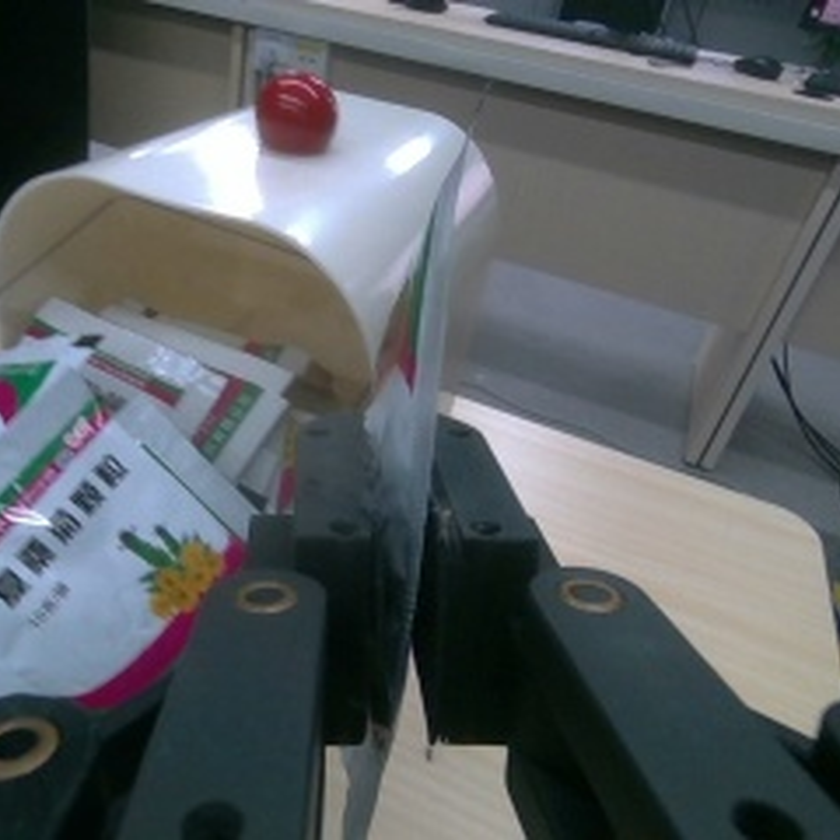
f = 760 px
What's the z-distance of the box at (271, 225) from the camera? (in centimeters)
18.7 centimeters, roughly.

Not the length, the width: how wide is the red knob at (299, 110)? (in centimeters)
Somewhere near 2.6 centimeters.

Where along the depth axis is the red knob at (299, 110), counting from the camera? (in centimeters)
I'd say 23.9 centimeters.

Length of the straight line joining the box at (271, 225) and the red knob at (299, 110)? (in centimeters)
Estimated: 7.2 centimeters.

